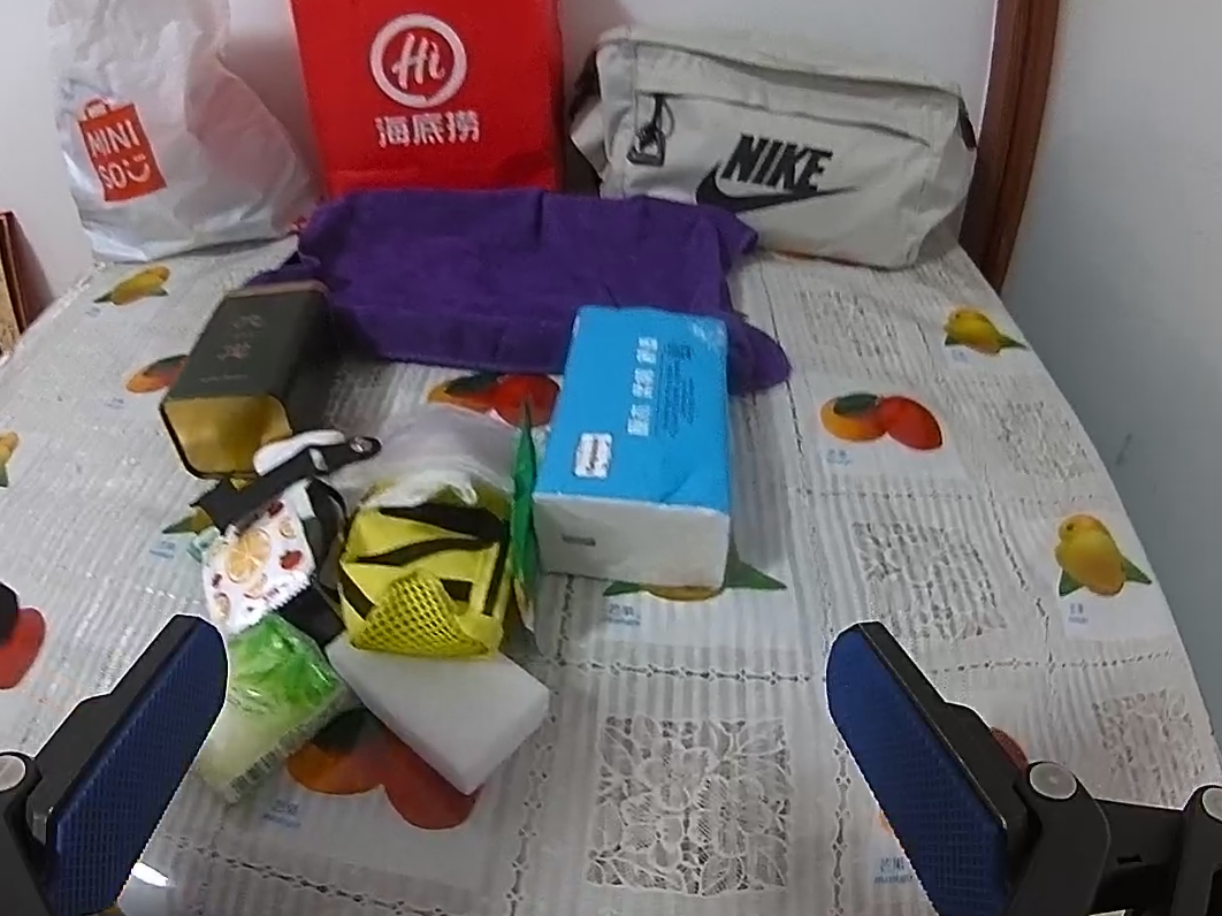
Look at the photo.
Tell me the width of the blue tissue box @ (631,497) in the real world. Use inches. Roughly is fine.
3 inches.
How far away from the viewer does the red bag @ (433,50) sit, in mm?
552 millimeters.
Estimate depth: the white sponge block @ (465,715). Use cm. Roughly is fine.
25 centimeters.
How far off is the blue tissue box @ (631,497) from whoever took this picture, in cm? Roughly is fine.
30 centimeters.
